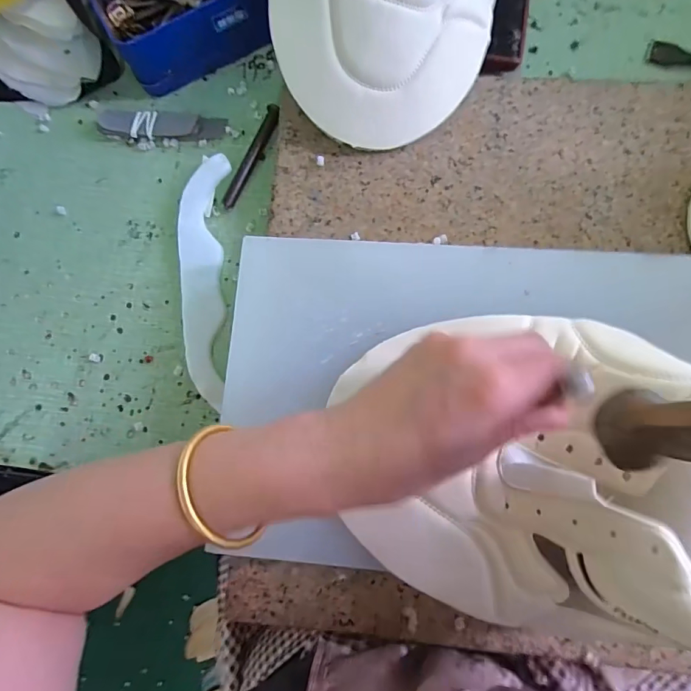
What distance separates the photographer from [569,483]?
0.21m

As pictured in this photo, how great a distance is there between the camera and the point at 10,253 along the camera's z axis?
0.34m

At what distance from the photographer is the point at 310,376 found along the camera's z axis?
26.7cm

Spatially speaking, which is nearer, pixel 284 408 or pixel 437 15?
pixel 284 408

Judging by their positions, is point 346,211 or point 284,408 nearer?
point 284,408

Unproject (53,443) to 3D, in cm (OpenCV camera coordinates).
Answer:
(-21.5, 7.2, 31.8)

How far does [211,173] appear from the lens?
33.2 cm

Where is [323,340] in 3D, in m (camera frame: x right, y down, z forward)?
(-0.013, -0.003, 0.270)

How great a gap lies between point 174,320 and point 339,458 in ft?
0.66

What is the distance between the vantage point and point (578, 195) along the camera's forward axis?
0.30 meters

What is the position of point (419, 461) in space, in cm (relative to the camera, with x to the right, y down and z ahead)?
(3.0, 4.8, 17.8)

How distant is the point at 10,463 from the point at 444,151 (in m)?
0.39

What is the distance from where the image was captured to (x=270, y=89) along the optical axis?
13.95 inches

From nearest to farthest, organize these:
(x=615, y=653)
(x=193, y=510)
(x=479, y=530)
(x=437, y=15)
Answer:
1. (x=193, y=510)
2. (x=479, y=530)
3. (x=615, y=653)
4. (x=437, y=15)

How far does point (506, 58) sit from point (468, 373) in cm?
28.5

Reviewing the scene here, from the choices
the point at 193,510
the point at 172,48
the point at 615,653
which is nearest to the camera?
the point at 193,510

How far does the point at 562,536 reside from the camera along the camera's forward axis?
209mm

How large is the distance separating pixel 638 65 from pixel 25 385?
0.53 meters

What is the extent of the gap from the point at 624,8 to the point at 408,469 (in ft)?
1.36

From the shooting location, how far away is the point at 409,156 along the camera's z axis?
0.32 metres

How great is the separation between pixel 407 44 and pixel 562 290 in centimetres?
19.5

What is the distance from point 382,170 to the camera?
0.32 m

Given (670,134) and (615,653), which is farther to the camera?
(670,134)
